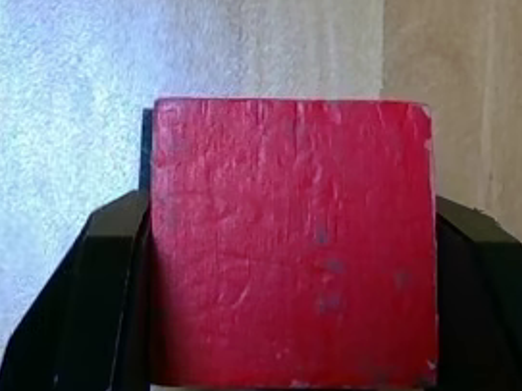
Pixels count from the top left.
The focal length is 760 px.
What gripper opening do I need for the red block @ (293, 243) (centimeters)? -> 4.0
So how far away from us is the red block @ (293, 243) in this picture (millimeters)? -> 110
